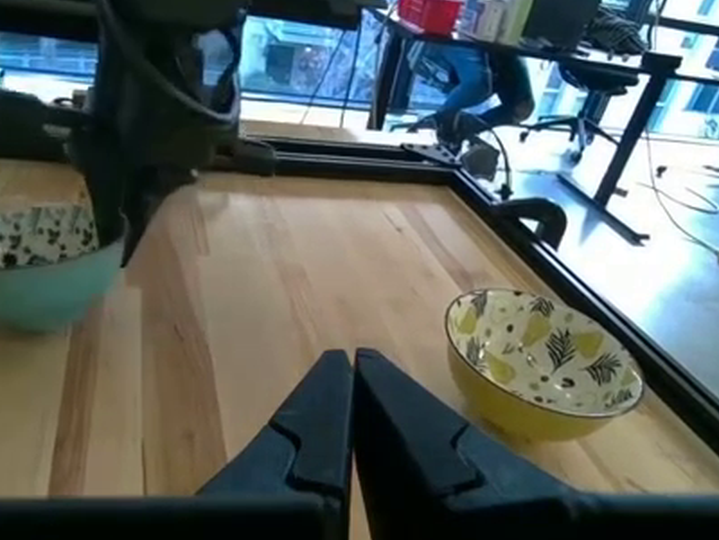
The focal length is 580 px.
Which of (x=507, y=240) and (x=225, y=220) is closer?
(x=225, y=220)

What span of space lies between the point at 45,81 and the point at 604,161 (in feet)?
10.69

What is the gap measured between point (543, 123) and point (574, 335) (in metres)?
3.54

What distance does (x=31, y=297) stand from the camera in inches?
12.60

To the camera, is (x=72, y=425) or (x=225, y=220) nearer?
(x=72, y=425)

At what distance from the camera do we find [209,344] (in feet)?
1.25

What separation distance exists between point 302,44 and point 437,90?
0.81m

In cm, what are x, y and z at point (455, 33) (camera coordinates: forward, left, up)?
(233.3, -36.6, 91.8)

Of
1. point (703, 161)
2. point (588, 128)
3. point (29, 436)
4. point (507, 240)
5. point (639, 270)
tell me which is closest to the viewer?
point (29, 436)

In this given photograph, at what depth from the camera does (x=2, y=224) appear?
37.8 centimetres

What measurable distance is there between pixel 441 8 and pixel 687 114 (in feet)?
10.60

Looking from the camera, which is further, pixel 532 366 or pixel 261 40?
pixel 261 40

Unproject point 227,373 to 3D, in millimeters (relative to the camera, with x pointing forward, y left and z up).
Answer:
(362, 84, -65)

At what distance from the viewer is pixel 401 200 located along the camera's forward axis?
25.77 inches

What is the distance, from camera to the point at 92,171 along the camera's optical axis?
13.04 inches

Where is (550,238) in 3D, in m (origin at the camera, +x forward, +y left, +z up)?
(0.631, -0.196, 0.032)

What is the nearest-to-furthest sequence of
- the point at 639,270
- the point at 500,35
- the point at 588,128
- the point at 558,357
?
1. the point at 558,357
2. the point at 500,35
3. the point at 639,270
4. the point at 588,128

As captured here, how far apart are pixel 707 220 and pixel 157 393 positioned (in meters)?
3.73

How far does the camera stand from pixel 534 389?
40.7 cm

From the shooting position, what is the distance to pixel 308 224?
22.08 inches

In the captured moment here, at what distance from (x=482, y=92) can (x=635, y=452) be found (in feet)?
9.91

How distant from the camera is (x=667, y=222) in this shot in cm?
329.0

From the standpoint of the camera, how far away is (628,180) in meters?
3.70
